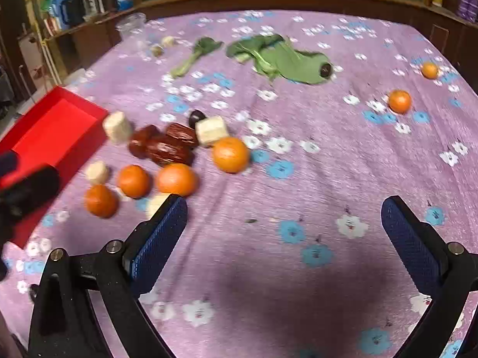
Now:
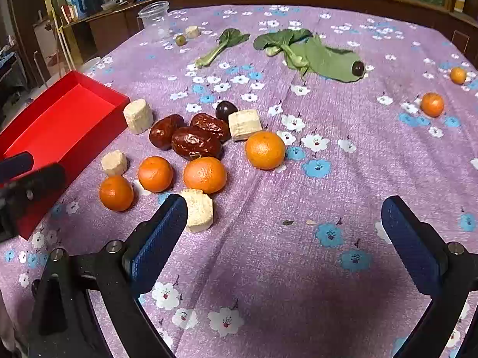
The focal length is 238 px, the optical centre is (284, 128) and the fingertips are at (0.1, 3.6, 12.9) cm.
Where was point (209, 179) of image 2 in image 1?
[179, 184]
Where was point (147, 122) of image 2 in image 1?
[126, 133]
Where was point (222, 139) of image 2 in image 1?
[192, 146]
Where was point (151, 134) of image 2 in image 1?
[129, 144]
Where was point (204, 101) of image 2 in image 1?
[178, 110]
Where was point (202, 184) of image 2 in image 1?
[173, 189]
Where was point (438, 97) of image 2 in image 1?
[405, 93]
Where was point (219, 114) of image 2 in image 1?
[190, 123]
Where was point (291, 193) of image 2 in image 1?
[255, 194]
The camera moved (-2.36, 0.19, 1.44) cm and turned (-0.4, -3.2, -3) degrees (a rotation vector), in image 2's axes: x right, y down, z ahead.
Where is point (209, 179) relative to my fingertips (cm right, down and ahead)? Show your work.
Same point in image 1: (179, 184)
Lens distortion: too large to triangulate
Depth ≈ 17.8 cm
Right of the camera ≈ -5.9 cm
Down from the camera ≈ 4.1 cm
From the fingertips = (right, down, depth) - fingertips = (-5.9, 4.1, 17.8) - (0.1, 3.6, 12.9) = (-6.0, 0.5, 4.9) cm
Would the fingertips close on that exact spot? no
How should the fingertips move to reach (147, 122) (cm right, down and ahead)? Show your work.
Same point in image 1: (126, 133)
Lens distortion: too large to triangulate
Depth ≈ 25.5 cm
Right of the camera ≈ -16.6 cm
Down from the camera ≈ -0.7 cm
From the fingertips = (right, down, depth) - fingertips = (-16.6, -0.7, 25.5) - (0.1, 3.6, 12.9) = (-16.7, -4.3, 12.6) cm
Would the fingertips close on that exact spot? no
